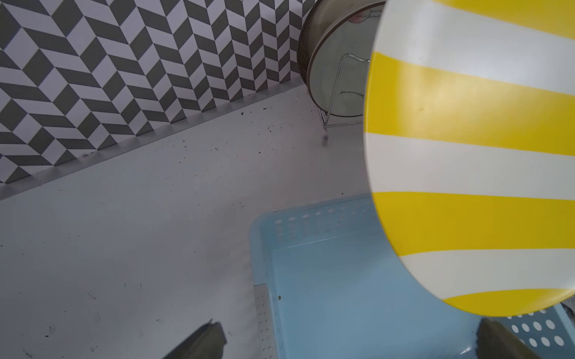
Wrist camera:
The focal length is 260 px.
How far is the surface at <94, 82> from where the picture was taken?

36.4 cm.

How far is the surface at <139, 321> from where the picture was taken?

31.2 cm.

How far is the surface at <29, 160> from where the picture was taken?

38.5 cm.

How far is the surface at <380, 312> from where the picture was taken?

30.4 cm.

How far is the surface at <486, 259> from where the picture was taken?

14.3 cm.

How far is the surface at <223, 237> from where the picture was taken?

35.6 cm.

